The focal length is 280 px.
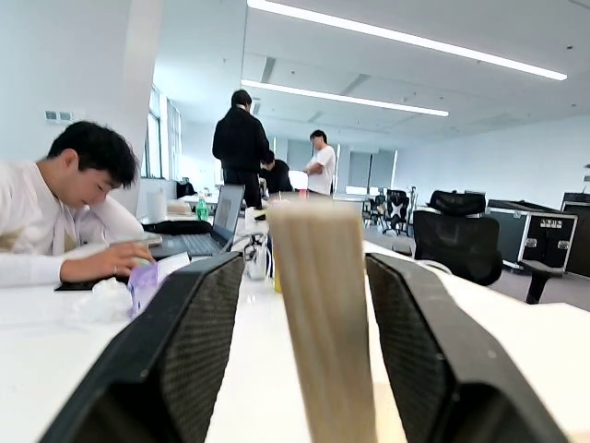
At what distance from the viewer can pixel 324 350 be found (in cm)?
8.7

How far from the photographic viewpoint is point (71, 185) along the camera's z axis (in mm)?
790

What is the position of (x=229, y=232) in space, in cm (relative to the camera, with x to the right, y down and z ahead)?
(-26.1, -3.6, 100.3)

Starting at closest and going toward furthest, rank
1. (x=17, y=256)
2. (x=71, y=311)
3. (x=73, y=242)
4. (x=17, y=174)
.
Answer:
(x=71, y=311), (x=17, y=256), (x=17, y=174), (x=73, y=242)

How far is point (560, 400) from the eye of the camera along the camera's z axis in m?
0.336

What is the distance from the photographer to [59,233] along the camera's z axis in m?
0.814

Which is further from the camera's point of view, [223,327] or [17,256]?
[17,256]

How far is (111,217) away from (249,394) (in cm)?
90.8

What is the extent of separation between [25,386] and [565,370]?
0.698m

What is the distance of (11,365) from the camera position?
13.29 inches

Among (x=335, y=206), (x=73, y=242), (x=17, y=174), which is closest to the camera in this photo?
(x=335, y=206)

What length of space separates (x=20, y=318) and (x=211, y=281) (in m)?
0.585

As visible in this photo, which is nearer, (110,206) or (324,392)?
(324,392)

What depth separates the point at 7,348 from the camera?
37.0 centimetres

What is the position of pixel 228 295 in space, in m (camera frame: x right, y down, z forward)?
(-0.023, 0.017, 0.089)

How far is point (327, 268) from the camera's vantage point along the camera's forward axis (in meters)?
0.084

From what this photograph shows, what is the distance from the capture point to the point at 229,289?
0.294 feet

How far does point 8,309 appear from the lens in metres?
0.480

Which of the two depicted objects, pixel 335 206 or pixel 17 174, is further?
pixel 17 174

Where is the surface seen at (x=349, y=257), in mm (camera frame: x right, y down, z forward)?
(15, 5, 84)

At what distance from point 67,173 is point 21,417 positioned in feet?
2.405

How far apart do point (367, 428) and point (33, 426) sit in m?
0.336
